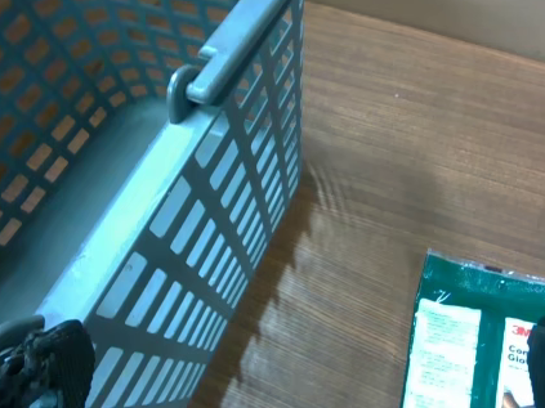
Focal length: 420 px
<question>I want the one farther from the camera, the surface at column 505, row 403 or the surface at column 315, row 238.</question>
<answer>the surface at column 315, row 238</answer>
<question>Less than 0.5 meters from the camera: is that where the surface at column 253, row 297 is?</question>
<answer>yes</answer>
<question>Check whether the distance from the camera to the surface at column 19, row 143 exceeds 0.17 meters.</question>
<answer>yes</answer>
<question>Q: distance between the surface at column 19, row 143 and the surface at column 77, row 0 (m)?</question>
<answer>roughly 0.14 meters</answer>
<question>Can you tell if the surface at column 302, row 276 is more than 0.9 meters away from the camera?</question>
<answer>no</answer>
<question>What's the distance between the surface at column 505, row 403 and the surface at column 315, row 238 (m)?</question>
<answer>roughly 0.21 meters</answer>
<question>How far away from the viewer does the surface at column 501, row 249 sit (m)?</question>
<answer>roughly 0.38 meters</answer>
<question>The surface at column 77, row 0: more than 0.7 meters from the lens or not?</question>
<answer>no</answer>
